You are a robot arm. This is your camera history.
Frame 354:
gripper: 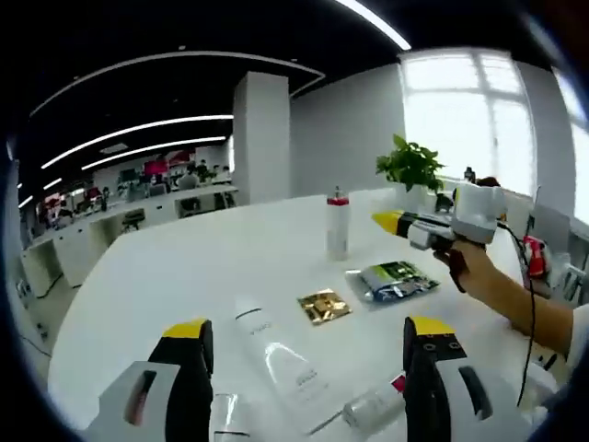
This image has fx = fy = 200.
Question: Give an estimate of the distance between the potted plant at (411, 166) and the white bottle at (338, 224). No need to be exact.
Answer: That's roughly 67cm.

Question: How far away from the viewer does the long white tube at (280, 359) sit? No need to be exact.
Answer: The depth is 19cm.

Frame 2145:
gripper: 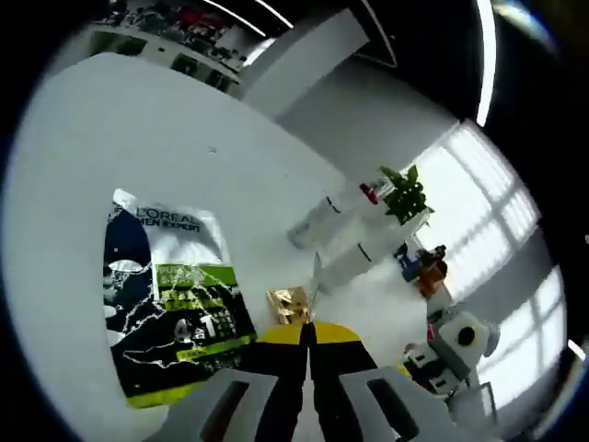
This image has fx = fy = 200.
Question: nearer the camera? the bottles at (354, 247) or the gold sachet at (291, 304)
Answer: The closer one is the gold sachet.

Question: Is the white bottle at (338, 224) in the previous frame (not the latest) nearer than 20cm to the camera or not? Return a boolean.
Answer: false

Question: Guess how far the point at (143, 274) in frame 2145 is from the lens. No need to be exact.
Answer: Looks like 10cm.

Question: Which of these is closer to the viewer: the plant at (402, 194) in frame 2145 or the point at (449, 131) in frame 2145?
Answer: The plant at (402, 194) in frame 2145, I think.

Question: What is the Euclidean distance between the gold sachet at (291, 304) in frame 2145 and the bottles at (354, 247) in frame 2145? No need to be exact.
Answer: I get 11cm.

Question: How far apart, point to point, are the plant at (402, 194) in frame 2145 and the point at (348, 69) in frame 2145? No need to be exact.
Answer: Straight line: 340cm.

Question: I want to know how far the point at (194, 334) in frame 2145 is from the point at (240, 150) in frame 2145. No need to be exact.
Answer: About 35cm apart.

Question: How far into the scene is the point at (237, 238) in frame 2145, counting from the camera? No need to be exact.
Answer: About 20cm from the camera.

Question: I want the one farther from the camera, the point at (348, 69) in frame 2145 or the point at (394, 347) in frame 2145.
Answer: Farther: the point at (348, 69) in frame 2145

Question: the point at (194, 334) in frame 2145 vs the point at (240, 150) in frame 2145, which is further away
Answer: The point at (240, 150) in frame 2145.

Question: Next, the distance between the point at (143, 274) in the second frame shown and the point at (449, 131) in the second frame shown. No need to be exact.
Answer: Roughly 303cm in a straight line.

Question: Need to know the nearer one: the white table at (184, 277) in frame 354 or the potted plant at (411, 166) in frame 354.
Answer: The white table is closer.

